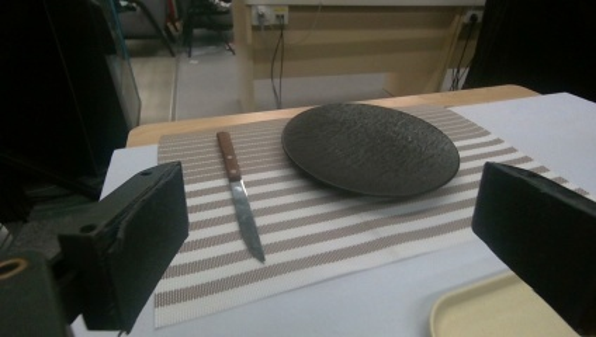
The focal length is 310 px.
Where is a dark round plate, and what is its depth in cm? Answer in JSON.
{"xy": [367, 148], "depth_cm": 38.4}
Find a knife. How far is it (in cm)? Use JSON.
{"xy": [249, 232], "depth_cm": 26.8}
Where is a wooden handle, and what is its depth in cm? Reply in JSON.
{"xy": [224, 139], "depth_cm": 37.6}
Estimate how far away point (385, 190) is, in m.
0.300
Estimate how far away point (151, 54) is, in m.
2.865
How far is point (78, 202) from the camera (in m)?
1.197
